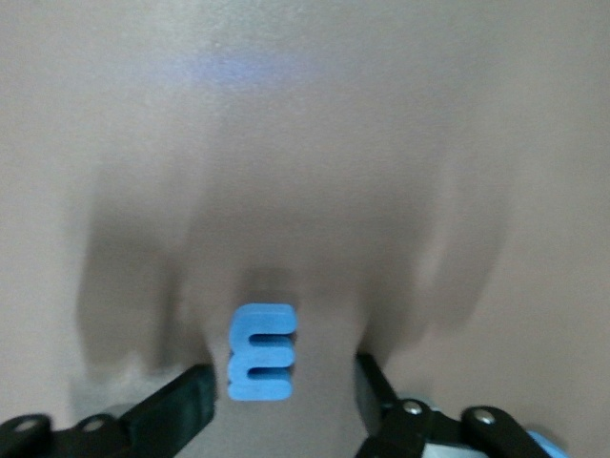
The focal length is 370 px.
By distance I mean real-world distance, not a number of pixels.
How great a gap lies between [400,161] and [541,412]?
0.137 metres

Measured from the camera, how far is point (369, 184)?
131mm

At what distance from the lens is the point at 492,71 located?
0.416 feet

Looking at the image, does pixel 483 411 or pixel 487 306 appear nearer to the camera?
pixel 483 411

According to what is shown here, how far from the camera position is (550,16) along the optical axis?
0.409ft

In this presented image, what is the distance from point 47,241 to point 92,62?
0.060m

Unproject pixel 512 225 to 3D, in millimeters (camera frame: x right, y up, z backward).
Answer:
(80, 2, -142)

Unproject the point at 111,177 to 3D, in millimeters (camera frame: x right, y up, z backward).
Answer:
(-64, 17, -120)

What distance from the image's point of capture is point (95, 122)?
0.378 ft

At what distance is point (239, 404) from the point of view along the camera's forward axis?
14.7cm

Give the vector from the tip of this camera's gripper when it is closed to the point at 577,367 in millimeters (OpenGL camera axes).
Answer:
(132, -2, 0)

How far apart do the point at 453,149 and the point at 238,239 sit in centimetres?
8.3

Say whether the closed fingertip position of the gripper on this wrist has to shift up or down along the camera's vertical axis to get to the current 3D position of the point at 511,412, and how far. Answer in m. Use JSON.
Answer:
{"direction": "down", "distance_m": 0.023}

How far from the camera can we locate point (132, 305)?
0.431 feet

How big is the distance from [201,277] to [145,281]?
19 millimetres

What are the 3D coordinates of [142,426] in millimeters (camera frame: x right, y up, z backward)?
(-46, -55, -103)

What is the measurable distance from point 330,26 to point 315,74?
0.015 metres

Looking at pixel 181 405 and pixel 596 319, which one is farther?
pixel 596 319

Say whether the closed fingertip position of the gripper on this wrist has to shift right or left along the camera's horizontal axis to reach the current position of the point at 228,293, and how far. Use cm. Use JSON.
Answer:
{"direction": "left", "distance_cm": 1.8}

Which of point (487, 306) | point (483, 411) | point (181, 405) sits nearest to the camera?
point (483, 411)

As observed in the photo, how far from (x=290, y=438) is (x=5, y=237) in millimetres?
130

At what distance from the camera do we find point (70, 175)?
11.8 cm

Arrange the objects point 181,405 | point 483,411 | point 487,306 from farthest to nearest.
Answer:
1. point 487,306
2. point 181,405
3. point 483,411

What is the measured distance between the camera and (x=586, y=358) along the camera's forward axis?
163 millimetres

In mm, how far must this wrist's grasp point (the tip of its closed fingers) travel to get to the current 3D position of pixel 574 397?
135

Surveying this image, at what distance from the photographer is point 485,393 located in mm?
161
